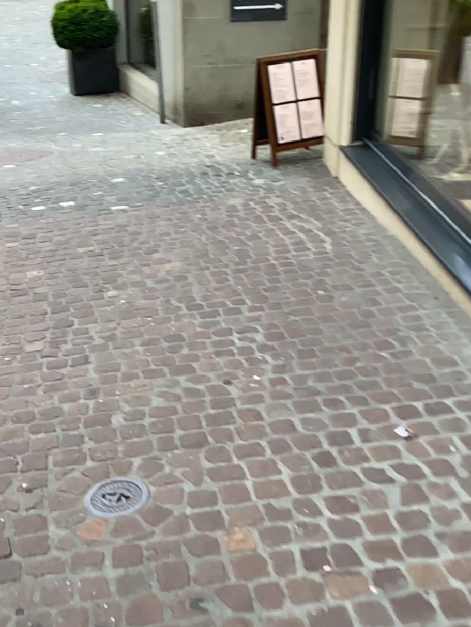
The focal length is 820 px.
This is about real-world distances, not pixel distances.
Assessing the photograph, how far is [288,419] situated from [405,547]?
746 mm

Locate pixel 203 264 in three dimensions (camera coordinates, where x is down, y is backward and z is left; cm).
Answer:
(-27, -447, 18)

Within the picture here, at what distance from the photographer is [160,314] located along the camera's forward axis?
12.6ft

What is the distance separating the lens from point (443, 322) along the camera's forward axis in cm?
363

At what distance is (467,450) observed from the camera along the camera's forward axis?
8.90 ft

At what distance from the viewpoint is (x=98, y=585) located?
7.13 ft

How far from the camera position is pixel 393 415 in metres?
2.93

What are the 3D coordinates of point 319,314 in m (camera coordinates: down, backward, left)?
(0.01, -3.77, -0.38)

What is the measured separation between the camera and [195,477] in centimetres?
263

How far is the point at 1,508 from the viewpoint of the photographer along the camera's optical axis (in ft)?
8.17

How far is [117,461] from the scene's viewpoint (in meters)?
2.73

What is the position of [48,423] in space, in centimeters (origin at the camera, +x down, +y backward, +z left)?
(40, -296, 68)

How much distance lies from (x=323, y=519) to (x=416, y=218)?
2408mm

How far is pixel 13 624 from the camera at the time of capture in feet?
6.71

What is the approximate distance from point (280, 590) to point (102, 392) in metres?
1.26
